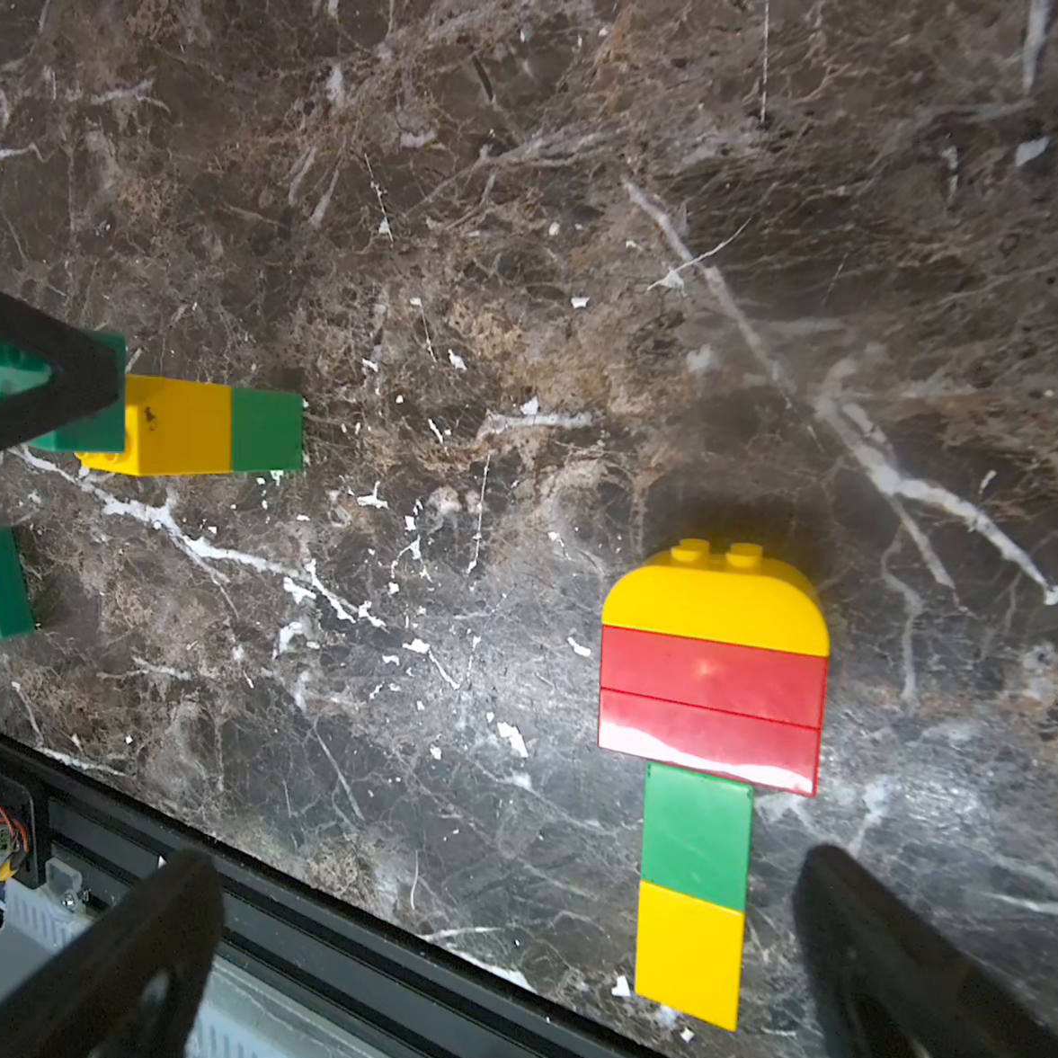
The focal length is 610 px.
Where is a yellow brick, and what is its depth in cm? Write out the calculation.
Position in the image: (687, 930)
Edges: (684, 1012), (692, 898)
Apparent size = sqrt((692 - 684)**2 + (1012 - 898)**2) = 114 px
Physical size ~ 3.6 cm
Distance from the camera = focal length * physical size / apparent size = 610 * 3.6 / 114 = 19.3 cm
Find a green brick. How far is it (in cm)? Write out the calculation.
Position in the image: (693, 806)
Edges: (691, 895), (700, 774)
Apparent size = sqrt((700 - 691)**2 + (895 - 774)**2) = 121 px
Physical size ~ 3.7 cm
Distance from the camera = focal length * physical size / apparent size = 610 * 3.7 / 121 = 18.7 cm
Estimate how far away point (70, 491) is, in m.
0.352
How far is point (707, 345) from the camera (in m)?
0.198
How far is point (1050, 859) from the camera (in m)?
0.174
